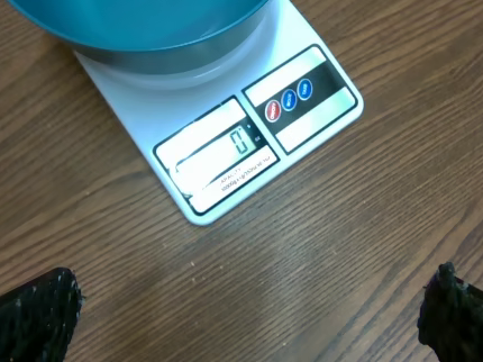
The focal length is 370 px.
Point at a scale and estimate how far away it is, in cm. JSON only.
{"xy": [225, 120], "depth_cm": 24.9}
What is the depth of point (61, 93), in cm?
26.7
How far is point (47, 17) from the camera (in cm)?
20.4
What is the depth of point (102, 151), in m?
0.26
